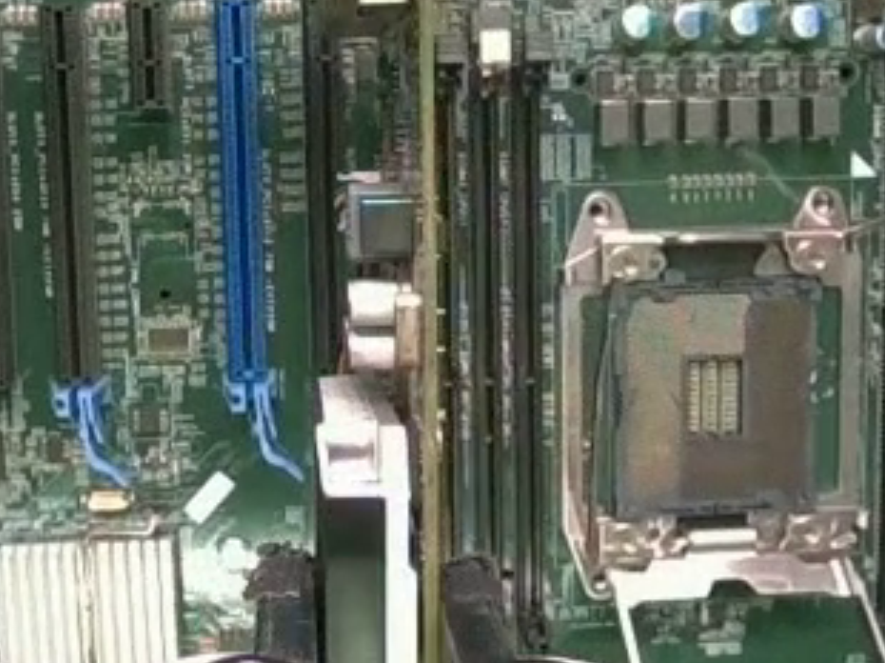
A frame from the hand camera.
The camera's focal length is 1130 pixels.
Would you say the gpu at <366, 498> or the motherboard at <84, 270> is farther from the camera? Tell me briefly. That's the motherboard.
I'm about to grab the empty processor socket at <709, 392>. How wide is it? Roughly is fine. Tell me briefly. 0.05 m
How far off is the gpu at <366, 498> from the motherboard at <84, 270>? Roughly is fine. Tell me briefly. roughly 0.15 m
Depth of the empty processor socket at <709, 392> from the viewer? Roughly is fine. Tell me briefly. Around 0.28 m.
